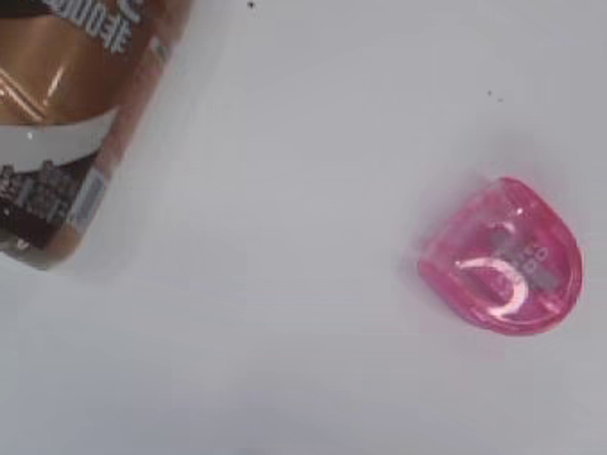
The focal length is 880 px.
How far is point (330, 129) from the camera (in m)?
0.248
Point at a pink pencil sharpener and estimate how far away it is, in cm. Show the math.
Position in the image: (500, 258)
Edges: (453, 211), (561, 319)
Size in the image = sqrt((561 - 453)**2 + (319 - 211)**2) = 153 px
Actual size ~ 4.2 cm
Distance from the camera = focal length * actual size / size in the image = 880 * 4.2 / 153 = 24.2 cm
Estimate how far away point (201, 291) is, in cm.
25.0
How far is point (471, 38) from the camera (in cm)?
24.9
